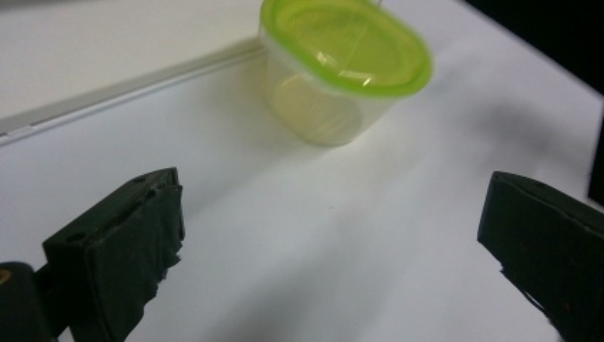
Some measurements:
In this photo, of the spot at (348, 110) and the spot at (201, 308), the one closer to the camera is the spot at (201, 308).
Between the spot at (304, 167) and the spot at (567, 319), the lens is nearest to the spot at (567, 319).
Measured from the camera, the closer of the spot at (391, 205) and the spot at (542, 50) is the spot at (391, 205).
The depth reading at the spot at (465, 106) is 0.292 metres.
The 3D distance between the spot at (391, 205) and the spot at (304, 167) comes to 0.060 metres.
